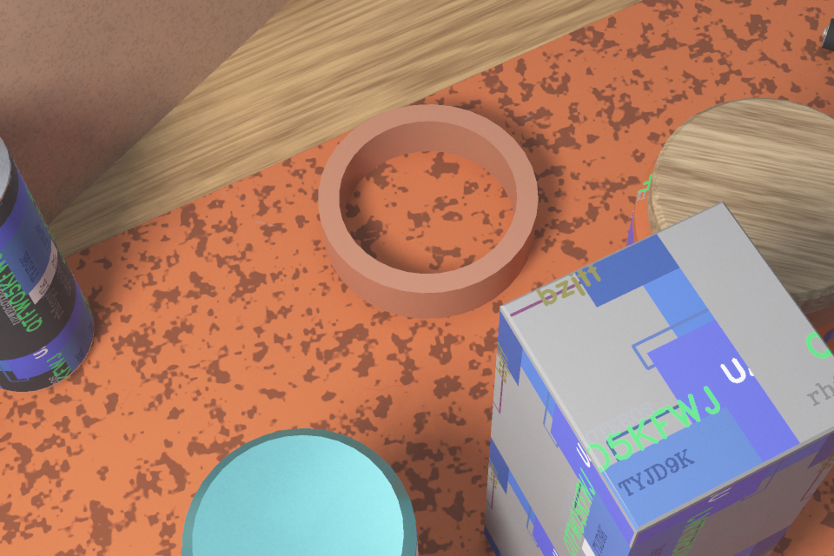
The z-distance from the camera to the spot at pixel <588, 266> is 37 cm.
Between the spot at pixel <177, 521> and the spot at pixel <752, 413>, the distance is 27 cm.
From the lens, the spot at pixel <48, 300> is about 52 cm away.
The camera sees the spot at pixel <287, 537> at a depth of 43 cm.
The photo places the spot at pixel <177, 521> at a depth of 54 cm.
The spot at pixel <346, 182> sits 60 cm from the camera.
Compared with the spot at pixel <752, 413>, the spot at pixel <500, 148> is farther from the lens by 25 cm.
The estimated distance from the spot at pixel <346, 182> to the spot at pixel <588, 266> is 25 cm.
